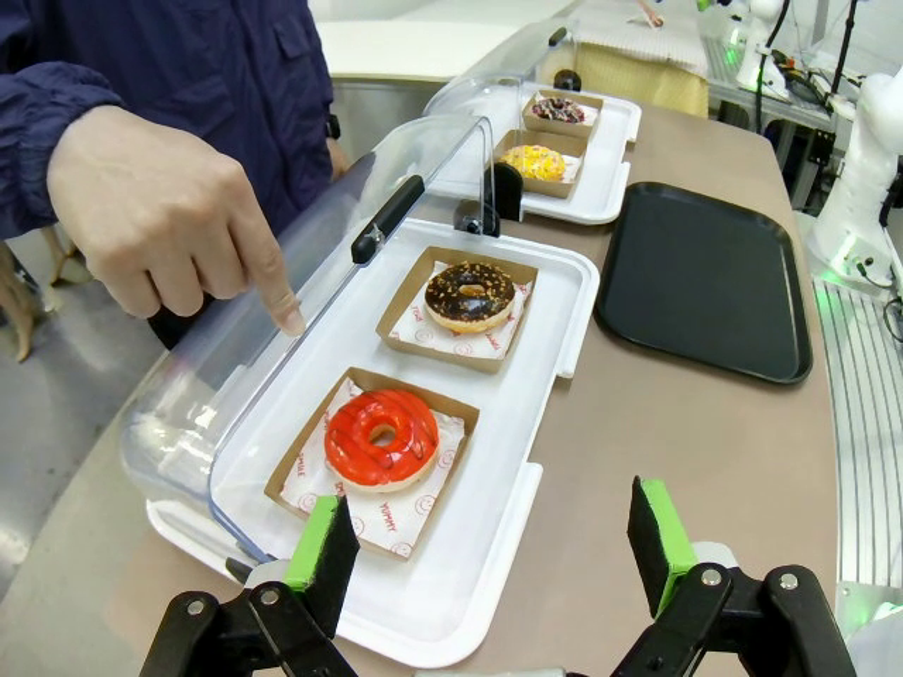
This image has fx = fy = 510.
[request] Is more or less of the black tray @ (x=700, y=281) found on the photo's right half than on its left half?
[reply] More.
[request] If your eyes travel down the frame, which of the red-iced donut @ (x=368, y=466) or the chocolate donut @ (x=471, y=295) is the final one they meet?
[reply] The red-iced donut.
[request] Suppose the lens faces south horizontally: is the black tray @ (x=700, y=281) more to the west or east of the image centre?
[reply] West.
